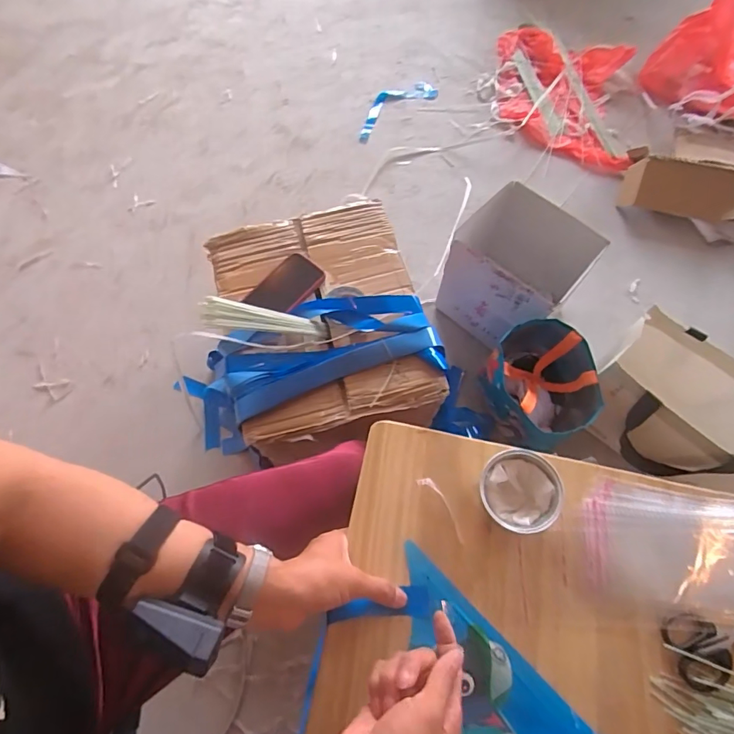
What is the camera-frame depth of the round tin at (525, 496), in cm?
49.0
